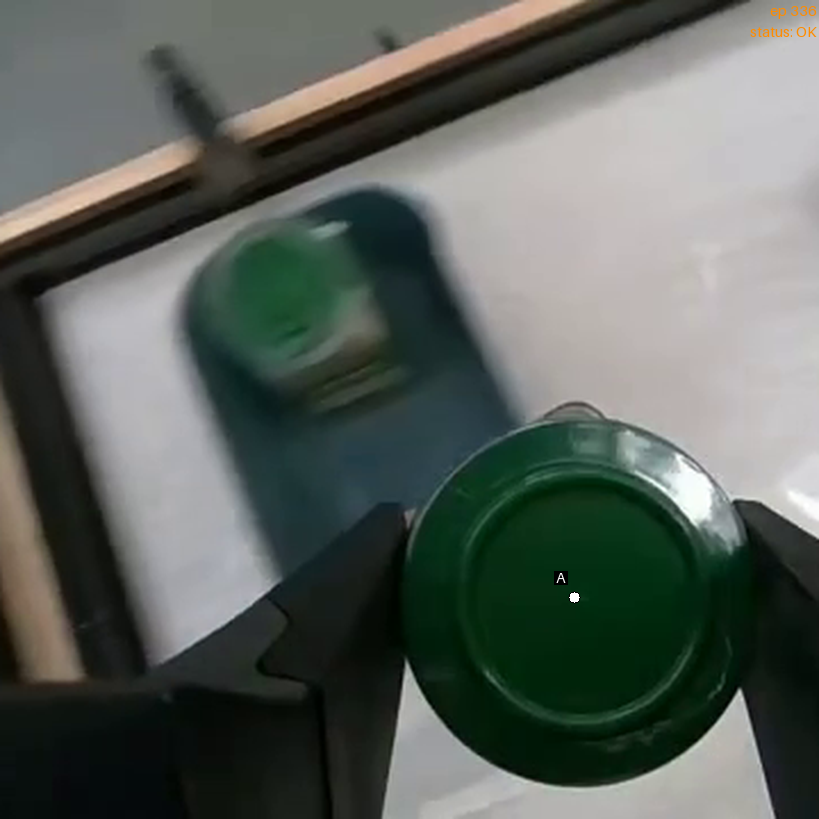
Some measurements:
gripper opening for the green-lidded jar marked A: 4.4 centimetres
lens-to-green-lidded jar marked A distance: 8.6 centimetres
